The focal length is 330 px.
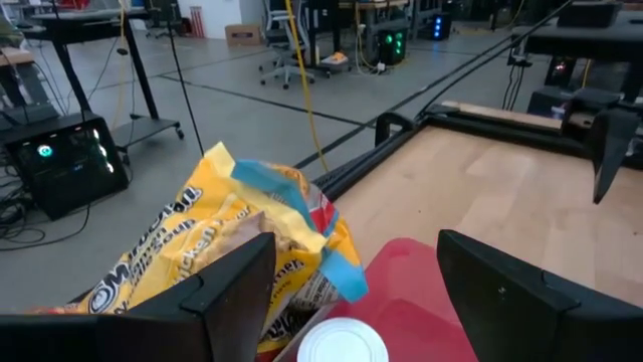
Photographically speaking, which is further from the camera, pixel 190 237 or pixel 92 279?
pixel 92 279

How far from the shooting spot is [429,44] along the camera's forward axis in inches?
225.97

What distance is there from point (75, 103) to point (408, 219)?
112.57 inches

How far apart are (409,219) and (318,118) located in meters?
2.772

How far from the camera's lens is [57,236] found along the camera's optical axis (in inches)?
69.08

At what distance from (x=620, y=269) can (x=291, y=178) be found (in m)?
0.366

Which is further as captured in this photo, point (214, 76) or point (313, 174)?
point (214, 76)

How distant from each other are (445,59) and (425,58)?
299mm

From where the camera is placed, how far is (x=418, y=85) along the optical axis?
3881 mm

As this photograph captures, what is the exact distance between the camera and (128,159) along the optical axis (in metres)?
2.423

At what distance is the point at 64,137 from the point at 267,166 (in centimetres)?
223.7

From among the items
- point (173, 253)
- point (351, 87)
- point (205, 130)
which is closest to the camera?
point (173, 253)

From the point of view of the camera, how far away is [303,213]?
20.0 cm

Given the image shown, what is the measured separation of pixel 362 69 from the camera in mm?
4597

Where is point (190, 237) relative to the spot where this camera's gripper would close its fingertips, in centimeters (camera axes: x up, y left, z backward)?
(-1.1, 8.4, -7.1)

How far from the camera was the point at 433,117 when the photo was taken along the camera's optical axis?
671 mm

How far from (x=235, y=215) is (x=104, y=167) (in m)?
2.315

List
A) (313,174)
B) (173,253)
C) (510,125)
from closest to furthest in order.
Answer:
1. (173,253)
2. (510,125)
3. (313,174)

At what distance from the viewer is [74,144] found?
1914 mm

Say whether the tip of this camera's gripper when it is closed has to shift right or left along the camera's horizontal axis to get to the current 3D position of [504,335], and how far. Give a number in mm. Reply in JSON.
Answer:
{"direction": "right", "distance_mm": 31}

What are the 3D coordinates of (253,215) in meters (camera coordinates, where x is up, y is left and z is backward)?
(-0.018, 0.041, -0.191)

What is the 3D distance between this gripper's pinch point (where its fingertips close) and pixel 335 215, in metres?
0.108

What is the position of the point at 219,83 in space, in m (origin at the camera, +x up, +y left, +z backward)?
(1.311, 1.368, -4.243)

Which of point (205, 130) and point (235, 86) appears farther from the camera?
point (235, 86)

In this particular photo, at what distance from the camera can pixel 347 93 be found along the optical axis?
3746 mm

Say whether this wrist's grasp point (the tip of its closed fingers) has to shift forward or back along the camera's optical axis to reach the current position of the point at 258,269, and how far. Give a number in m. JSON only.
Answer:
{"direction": "back", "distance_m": 0.023}

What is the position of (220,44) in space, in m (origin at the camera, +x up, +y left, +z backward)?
(2.742, 2.038, -6.367)
